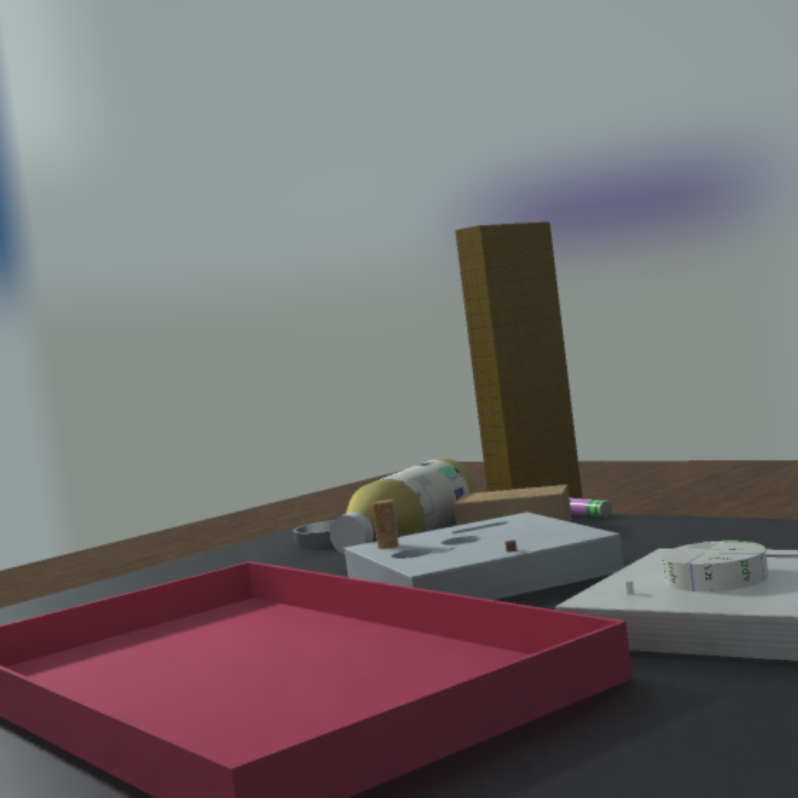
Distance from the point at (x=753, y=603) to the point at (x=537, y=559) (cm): 19.6
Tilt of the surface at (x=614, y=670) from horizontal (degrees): 90
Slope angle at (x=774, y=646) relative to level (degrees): 90
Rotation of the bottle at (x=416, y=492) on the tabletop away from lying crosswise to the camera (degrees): 64
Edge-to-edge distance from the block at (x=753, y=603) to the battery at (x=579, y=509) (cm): 23.5
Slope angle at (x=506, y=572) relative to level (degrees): 90
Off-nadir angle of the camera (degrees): 86
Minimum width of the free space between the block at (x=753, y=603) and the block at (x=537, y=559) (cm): 4.5
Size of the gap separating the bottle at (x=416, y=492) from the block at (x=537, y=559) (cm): 1.0
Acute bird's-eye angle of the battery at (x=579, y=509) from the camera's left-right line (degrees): 56
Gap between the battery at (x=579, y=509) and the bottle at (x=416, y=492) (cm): 7.1
